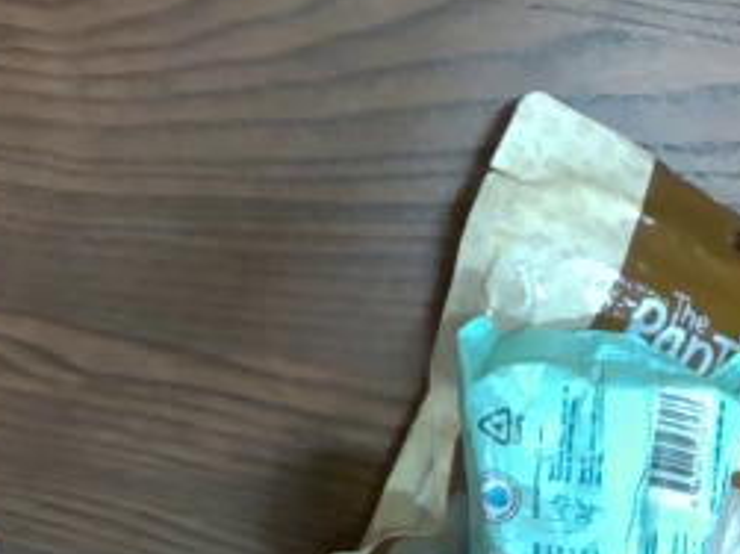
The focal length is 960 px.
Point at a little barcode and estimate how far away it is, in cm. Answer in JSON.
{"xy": [682, 431], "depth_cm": 24.3}
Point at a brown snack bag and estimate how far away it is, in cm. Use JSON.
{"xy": [602, 249], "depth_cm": 26.2}
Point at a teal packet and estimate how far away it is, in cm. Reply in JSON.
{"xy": [602, 440], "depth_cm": 24.3}
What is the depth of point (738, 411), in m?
0.247
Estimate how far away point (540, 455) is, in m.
0.243
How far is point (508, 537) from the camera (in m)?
0.238
